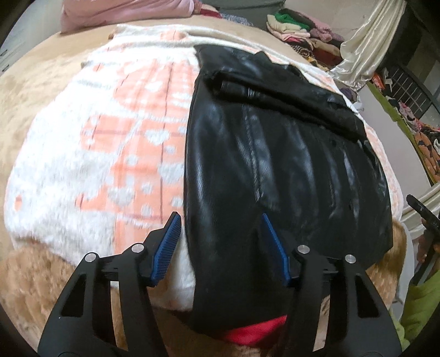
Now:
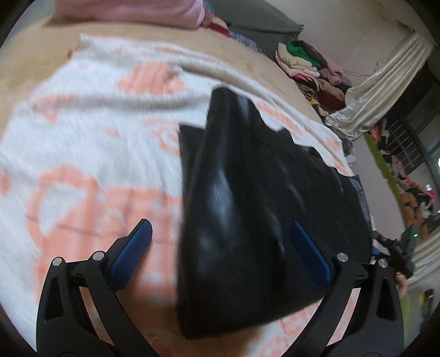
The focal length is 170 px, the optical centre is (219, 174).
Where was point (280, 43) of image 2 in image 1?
[268, 15]
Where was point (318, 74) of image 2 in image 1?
[308, 34]
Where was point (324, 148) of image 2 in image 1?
[311, 76]
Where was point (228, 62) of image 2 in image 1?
[220, 32]
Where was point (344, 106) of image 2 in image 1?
[342, 60]
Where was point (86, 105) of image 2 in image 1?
[140, 45]
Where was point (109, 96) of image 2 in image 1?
[152, 41]
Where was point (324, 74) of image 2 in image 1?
[315, 34]
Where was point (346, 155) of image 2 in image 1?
[352, 101]
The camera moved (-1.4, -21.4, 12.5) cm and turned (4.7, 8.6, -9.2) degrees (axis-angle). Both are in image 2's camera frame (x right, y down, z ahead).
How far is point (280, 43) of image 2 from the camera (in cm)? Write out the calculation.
In image 1: (268, 15)
Lens distortion: too large to triangulate
Estimated depth ~ 136.5 cm
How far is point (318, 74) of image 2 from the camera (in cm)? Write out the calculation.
In image 1: (308, 34)
Lens distortion: too large to triangulate
Estimated depth ~ 123.1 cm
